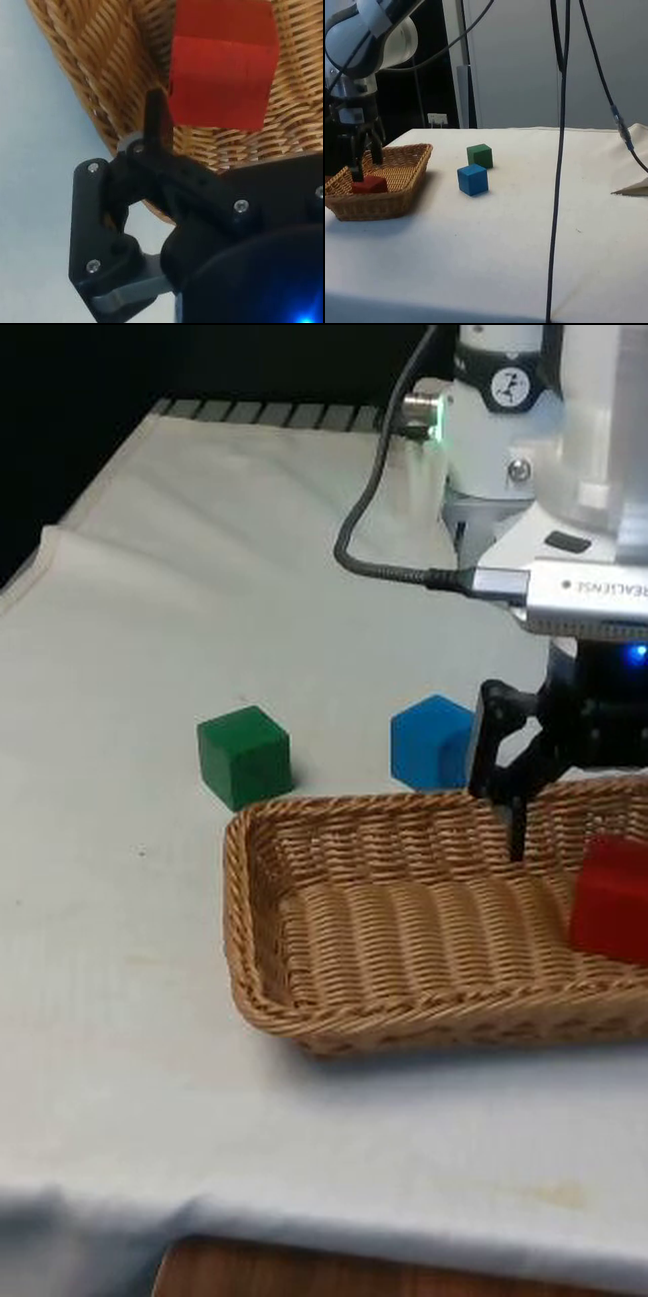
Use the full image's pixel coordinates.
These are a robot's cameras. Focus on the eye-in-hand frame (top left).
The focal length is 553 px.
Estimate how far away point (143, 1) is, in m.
0.30
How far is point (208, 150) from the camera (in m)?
0.35
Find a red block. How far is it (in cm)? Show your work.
Location: (220, 61)
Edge pixels: (171, 57), (276, 67)
Apparent size = √((276 − 171)² + (67 − 57)²) = 105 px
True size ≈ 4.9 cm
Depth = focal length × true size ÷ apparent size = 553 × 4.9 ÷ 105 = 25.8 cm
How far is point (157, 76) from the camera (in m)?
0.32
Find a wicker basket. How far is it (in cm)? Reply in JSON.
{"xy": [74, 5], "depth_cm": 25.5}
